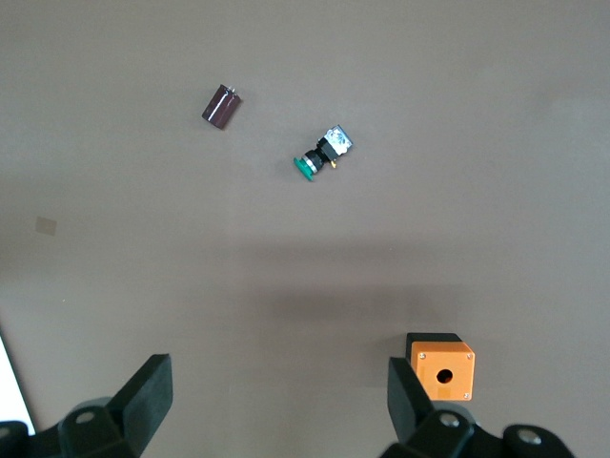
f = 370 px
the maroon cylinder offset from the fingertips along pointing direction (mm) = 351
the maroon cylinder in-plane gripper correction (mm; positive means left and down) = [95, -193]
